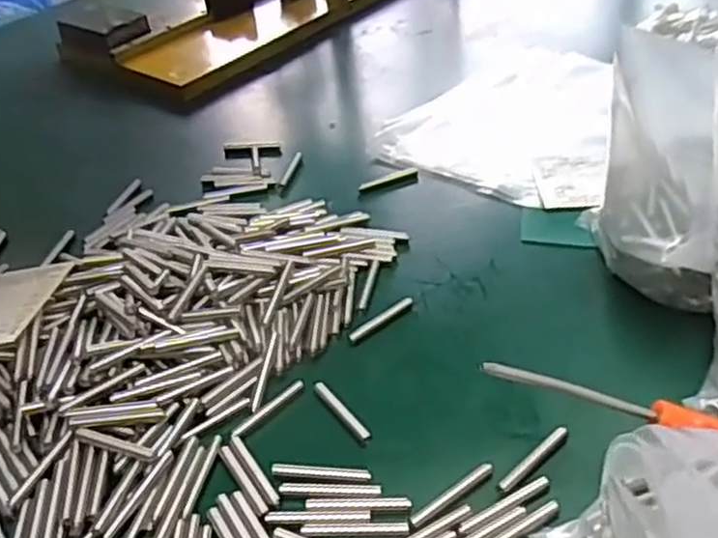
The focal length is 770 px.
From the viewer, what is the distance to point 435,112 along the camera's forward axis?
2.694 feet

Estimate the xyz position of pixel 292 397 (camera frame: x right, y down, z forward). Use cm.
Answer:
(-4.4, 8.4, 50.9)

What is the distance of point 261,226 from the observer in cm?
65.1

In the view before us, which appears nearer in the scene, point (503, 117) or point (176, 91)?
point (503, 117)

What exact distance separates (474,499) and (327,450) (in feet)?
0.311

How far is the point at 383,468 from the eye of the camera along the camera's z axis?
0.452m

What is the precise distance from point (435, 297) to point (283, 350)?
0.401 feet

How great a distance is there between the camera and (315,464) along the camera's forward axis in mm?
461

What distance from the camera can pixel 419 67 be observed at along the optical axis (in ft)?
3.371

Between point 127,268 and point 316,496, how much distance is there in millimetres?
262

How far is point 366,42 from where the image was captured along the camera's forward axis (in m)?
1.025

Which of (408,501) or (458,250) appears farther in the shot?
(458,250)

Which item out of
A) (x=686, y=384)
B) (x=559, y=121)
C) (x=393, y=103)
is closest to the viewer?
(x=686, y=384)

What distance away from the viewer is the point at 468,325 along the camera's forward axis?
0.555 m

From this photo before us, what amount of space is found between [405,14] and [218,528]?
854 mm

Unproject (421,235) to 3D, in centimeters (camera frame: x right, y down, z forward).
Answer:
(5.3, -2.8, 64.8)

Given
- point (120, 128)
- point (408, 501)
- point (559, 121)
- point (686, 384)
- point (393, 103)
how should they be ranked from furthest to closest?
1. point (393, 103)
2. point (120, 128)
3. point (559, 121)
4. point (686, 384)
5. point (408, 501)

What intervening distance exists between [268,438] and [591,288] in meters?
0.263

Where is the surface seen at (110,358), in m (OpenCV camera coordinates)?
(-0.169, 0.061, 0.530)

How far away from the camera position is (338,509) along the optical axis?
0.431m

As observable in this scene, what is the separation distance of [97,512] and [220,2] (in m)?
0.832

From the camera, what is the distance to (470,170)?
0.722 m

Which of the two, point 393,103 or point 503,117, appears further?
point 393,103
